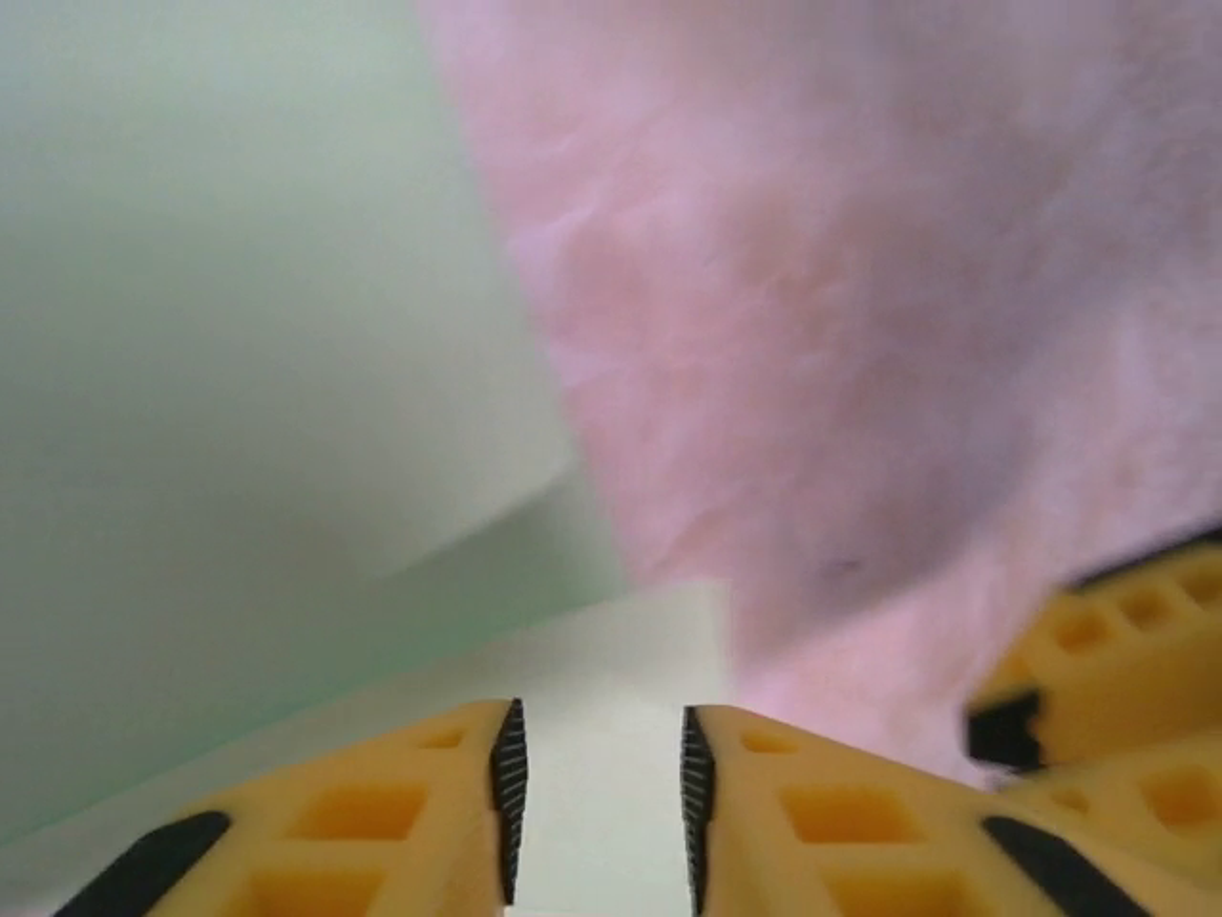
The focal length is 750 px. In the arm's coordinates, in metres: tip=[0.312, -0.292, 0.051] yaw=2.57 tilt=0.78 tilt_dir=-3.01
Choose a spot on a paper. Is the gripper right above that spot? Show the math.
Paper: pixel (604, 677)
Going straight down, the gripper lands at: (466, 675)
Offset right in the picture ≈ 0.029 m
Offset up in the picture ≈ -0.004 m
Picture right, in the arm's axes = (cos(yaw), sin(yaw)) = (cos(2.57), sin(2.57)) = (-0.841, 0.541)
Picture up, in the arm's axes = (-sin(yaw), cos(yaw)) = (-0.541, -0.841)
Move = offset right × picture right + offset up × picture up = 0.029 × (-0.841, 0.541) + (-0.004) × (-0.541, -0.841) = (-0.022, 0.019) m
Target = tip + move = (0.312, -0.292) + (-0.022, 0.019) = (0.290, -0.273) m
Distance to move = √((-0.022)² + 0.019²) = 0.029 m
Lined up (within 0.02 m)? 0.029 ≥ 0.02, so no
